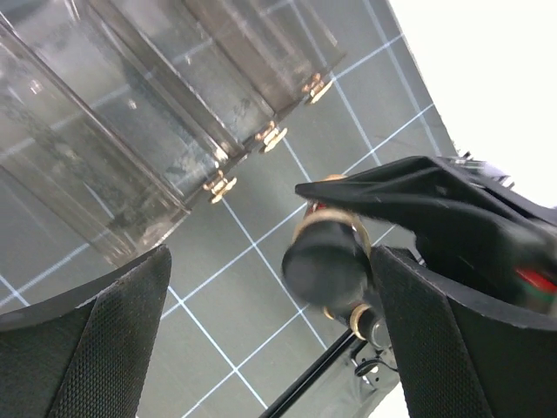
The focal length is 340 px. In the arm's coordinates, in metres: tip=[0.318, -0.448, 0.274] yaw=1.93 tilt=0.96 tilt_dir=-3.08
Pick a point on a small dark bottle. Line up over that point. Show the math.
Small dark bottle: pixel (324, 258)
Spot straight below the gripper: (186, 231)
Error right in the picture ≈ 0.022 m
Error up in the picture ≈ -0.003 m
Picture right, in the arm's axes = (cos(yaw), sin(yaw)) = (cos(1.93), sin(1.93)) = (-0.352, 0.936)
Picture up, in the arm's axes = (-sin(yaw), cos(yaw)) = (-0.936, -0.352)
Move = error right × picture right + error up × picture up = 0.022 × (-0.352, 0.936) + (-0.003) × (-0.936, -0.352) = (-0.005, 0.022) m
Target = tip + move = (0.318, -0.448) + (-0.005, 0.022) = (0.313, -0.426) m
Distance to move = √((-0.005)² + 0.022²) = 0.023 m
Lined up before the move (within 0.02 m)? 0.023 ≥ 0.02, so no
